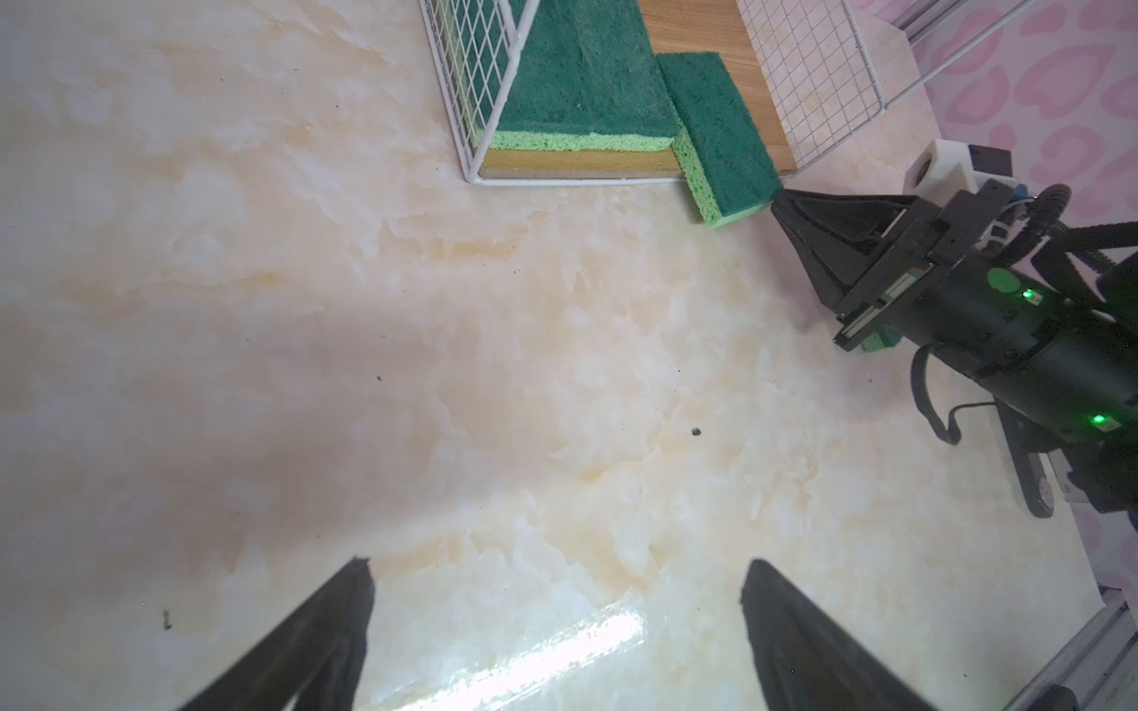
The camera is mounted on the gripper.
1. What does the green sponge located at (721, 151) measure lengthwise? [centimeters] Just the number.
12
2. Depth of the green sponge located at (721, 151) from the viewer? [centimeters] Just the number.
28
